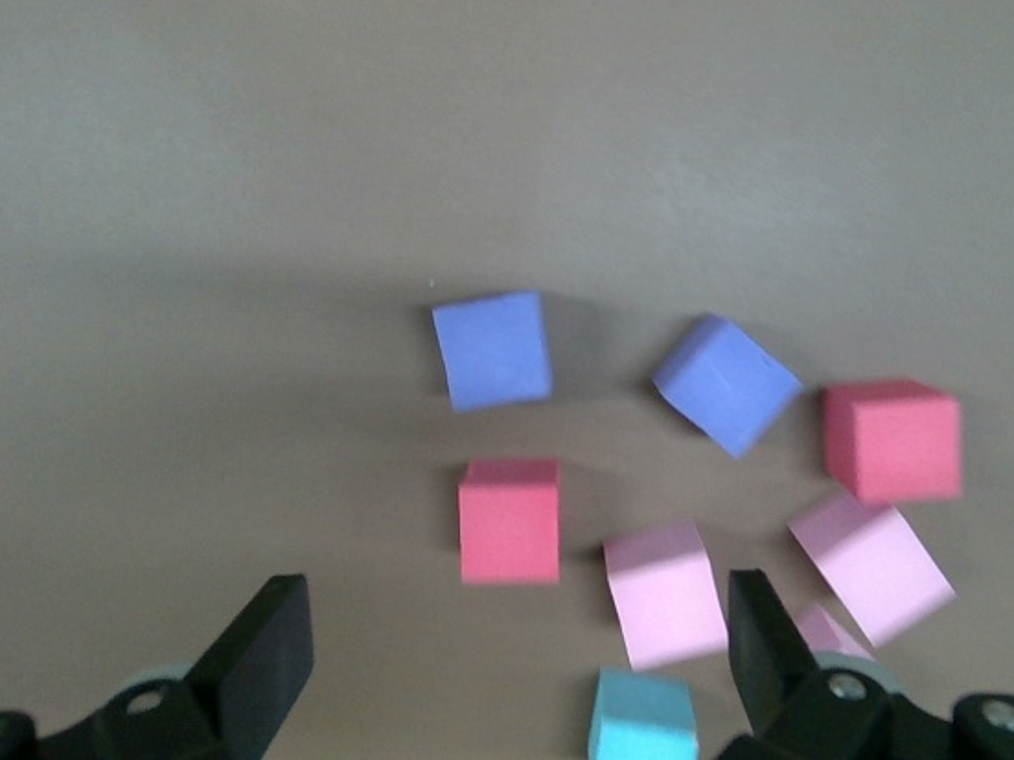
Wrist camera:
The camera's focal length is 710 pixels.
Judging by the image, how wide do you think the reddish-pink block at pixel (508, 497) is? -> 2 inches
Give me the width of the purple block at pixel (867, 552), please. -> 2 inches
